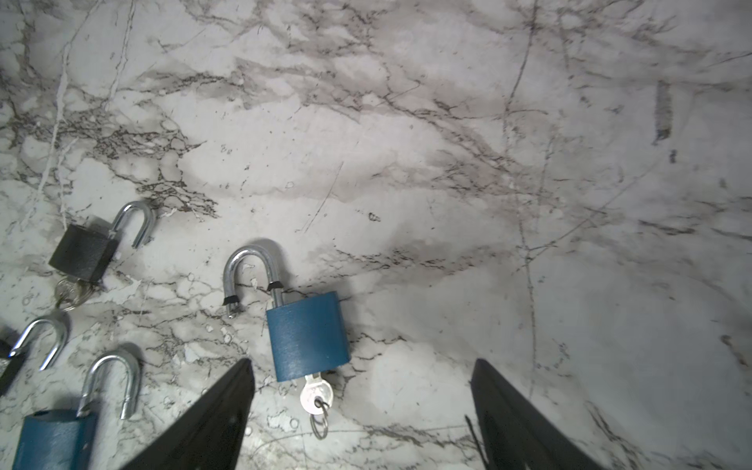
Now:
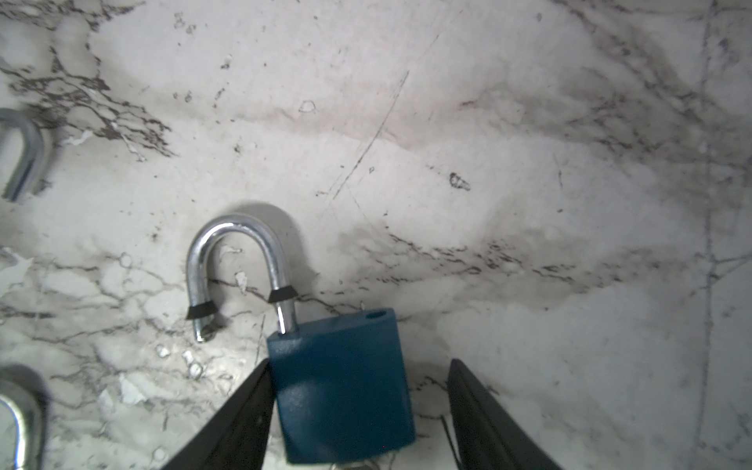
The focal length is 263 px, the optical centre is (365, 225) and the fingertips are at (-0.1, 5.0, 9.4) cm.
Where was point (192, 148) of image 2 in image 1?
[228, 212]
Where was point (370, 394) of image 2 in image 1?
[322, 335]
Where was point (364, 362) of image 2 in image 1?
[318, 317]
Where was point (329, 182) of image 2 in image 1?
[302, 224]
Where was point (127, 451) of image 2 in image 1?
[186, 392]
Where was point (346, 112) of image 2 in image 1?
[310, 186]
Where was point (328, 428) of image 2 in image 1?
[299, 356]
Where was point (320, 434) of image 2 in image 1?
[295, 360]
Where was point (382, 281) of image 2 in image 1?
[333, 277]
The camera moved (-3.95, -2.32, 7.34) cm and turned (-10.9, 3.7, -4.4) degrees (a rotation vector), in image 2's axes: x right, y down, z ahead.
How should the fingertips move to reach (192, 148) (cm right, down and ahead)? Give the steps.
Same point in image 1: (228, 212)
Lens distortion: small, but non-square pixels can throw off triangulation
Depth ~ 10.2 cm
Right of the camera ~ -6.7 cm
Down from the camera ~ -2.8 cm
From the fingertips = (right, down, depth) - fingertips = (-6.7, -2.8, 10.2) - (-0.1, 5.0, 9.4) = (-6.6, -7.8, 0.8) cm
Between the fingers? no
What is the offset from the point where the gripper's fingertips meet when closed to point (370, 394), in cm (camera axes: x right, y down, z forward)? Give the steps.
Same point in image 1: (322, 335)
Lens distortion: small
With the camera's turn undone = (322, 335) rotated by (10.9, -3.7, 4.4) degrees = (301, 277)
Disparity in y = 277 - 394 = -117 px
Pixels from centre = 277 - 225 = 52 px
Depth = (focal length * move down - pixels from centre * move ahead) / disparity = (263 * (-2.32) - 52 * 7.34) / (-117) = (-610.16 - 381.68) / (-117) = -991.84 / (-117) = 8.5 cm
Right of the camera ~ 0.2 cm
Down from the camera ~ 5.1 cm
From the fingertips = (right, down, depth) - fingertips = (0.2, 5.1, 8.5) - (-0.1, 5.0, 9.4) = (0.3, 0.1, -0.9) cm
Between the fingers? yes
